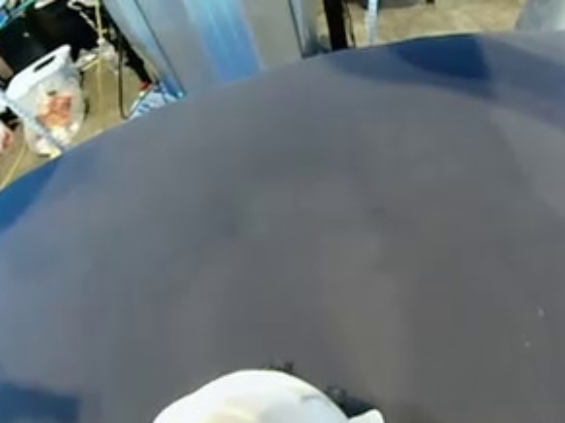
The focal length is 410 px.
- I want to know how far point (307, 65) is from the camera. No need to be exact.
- about 0.36 m
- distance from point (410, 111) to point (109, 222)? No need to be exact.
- about 0.25 m
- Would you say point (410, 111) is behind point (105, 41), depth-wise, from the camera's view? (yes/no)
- no
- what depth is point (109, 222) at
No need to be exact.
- about 0.31 m
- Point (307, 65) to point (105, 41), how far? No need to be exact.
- about 2.05 m
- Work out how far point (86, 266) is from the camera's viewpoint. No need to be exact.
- about 0.29 m
